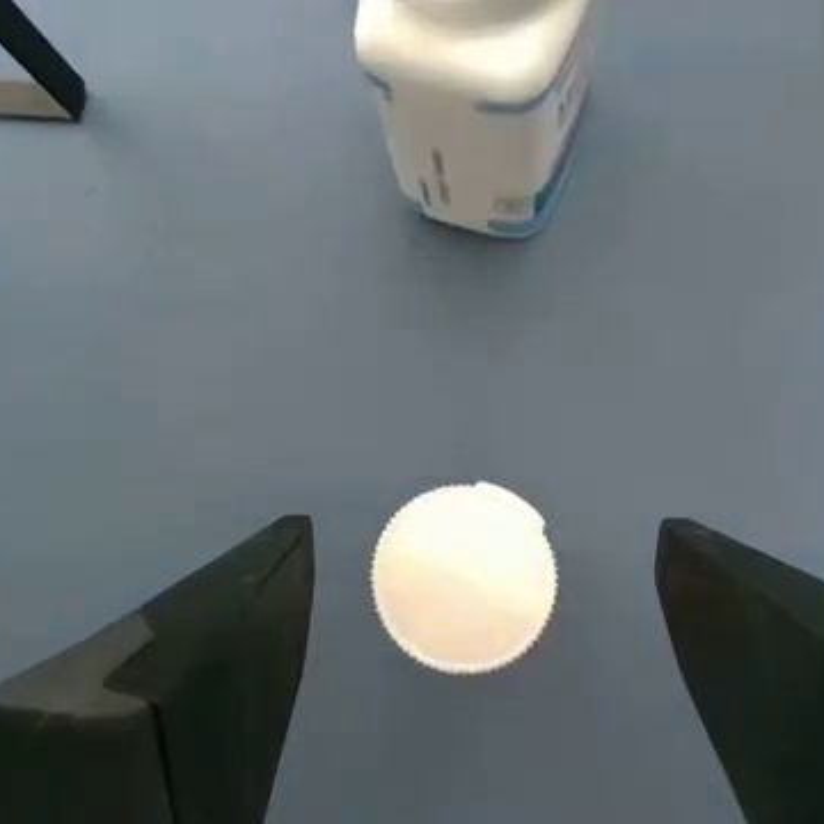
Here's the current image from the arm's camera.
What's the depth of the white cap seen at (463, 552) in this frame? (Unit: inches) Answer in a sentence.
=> The depth is 4.1 inches.
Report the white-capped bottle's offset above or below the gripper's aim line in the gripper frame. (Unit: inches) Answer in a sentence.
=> Jog 2.7 inches up.
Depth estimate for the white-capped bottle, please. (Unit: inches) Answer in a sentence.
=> It's about 4.6 inches away.
